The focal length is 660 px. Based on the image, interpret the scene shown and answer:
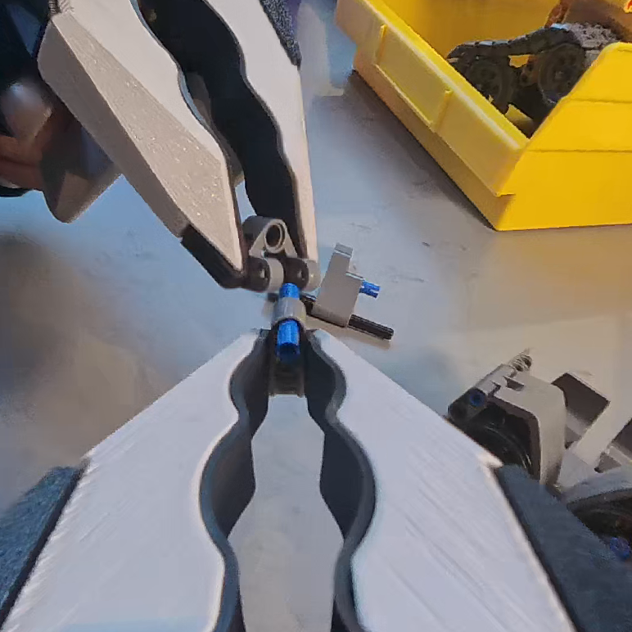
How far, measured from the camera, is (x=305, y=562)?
0.624ft

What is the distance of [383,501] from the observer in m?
0.087

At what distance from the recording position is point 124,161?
5.80 inches

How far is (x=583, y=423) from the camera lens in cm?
24.3
